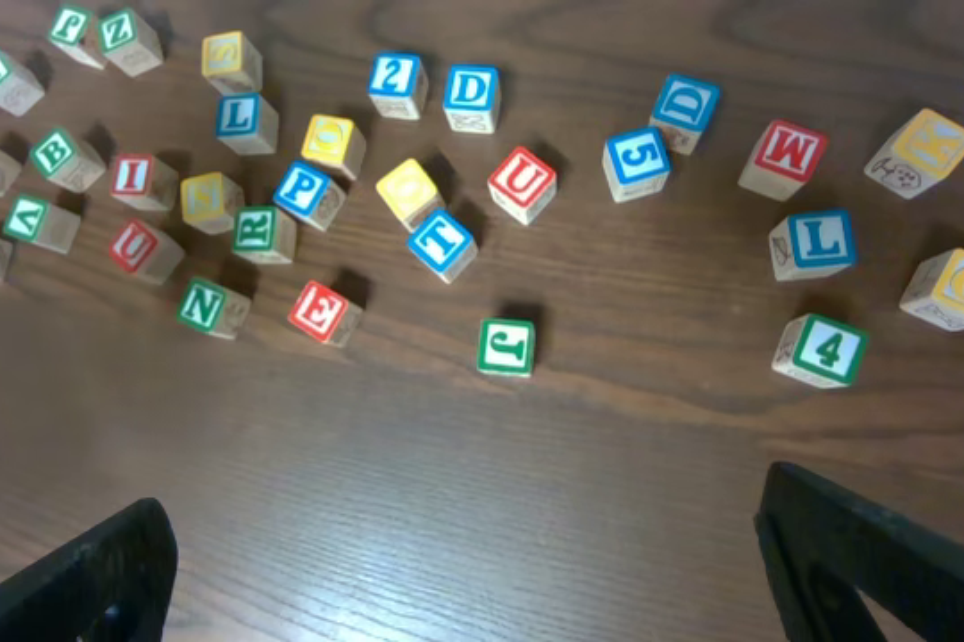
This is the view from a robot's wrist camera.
Which way in the image would the blue-lettered block at (x=311, y=197) need to slide to cover the cube at (x=811, y=239), right or left?
=> right
Does the left side of the frame lie nearer to the cube at (x=811, y=239) than the right side does?
=> no
The blue-lettered block at (x=311, y=197) sits toward which compass direction, east or west, if this photo was taken with the camera level and looking south?
=> east
